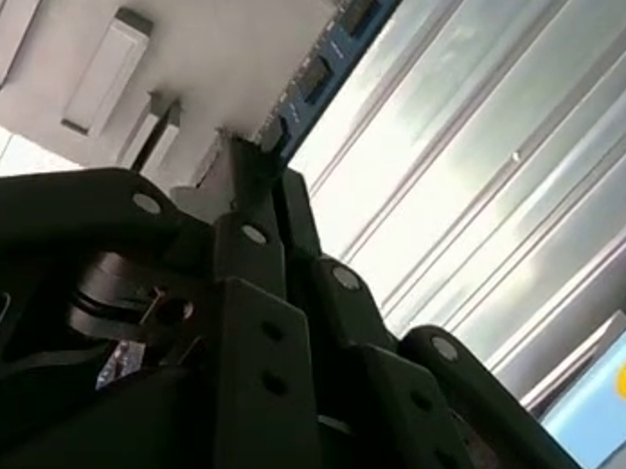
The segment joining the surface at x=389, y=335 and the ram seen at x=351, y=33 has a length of 68 millimeters.
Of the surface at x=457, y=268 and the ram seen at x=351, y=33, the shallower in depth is the ram seen at x=351, y=33.
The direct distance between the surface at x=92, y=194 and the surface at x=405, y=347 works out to 61 millimeters.
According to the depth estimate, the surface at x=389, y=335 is 126 millimeters from the camera.
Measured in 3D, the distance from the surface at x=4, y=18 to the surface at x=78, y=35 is 32 millimeters.
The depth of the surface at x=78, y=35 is 299 millimeters.
